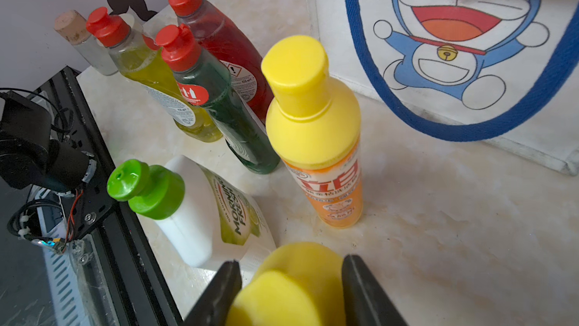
After a pan to centre the bag at pixel (459, 31) that goes twice as far as needed, on which side of centre does the bag at pixel (459, 31) end up, left or right? Answer: left
Were the tall orange plastic dish-soap bottle at pixel (312, 122) and the white bottle at pixel (209, 219) swapped, would the camera then see the tall orange plastic dish-soap bottle at pixel (312, 122) to the left or right of the white bottle at pixel (209, 219)? Answer: left
If the tall orange plastic dish-soap bottle at pixel (312, 122) is struck on the side facing away from the white bottle at pixel (209, 219), which way does it get knocked from the camera's view, left or right? Answer: left
